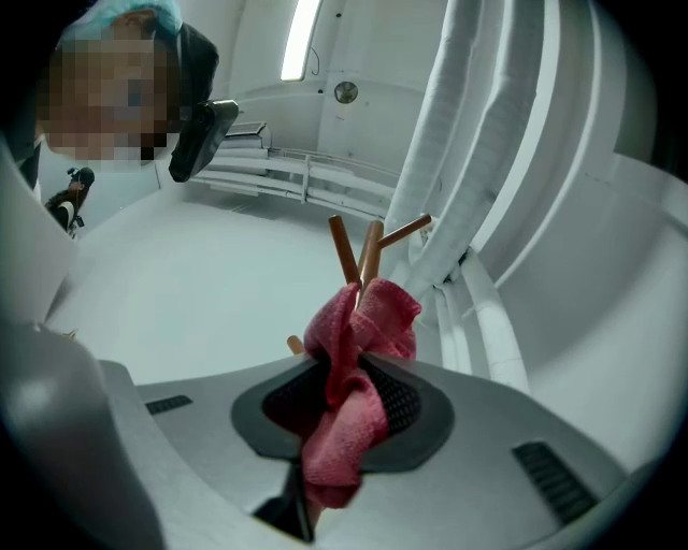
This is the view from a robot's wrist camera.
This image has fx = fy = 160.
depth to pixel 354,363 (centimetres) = 10.3
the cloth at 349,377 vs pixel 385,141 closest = cloth at 349,377
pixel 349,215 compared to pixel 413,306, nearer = pixel 413,306
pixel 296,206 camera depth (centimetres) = 169.0
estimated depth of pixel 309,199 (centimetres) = 122.7
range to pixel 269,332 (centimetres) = 67.6
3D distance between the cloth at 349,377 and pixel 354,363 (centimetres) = 1.0
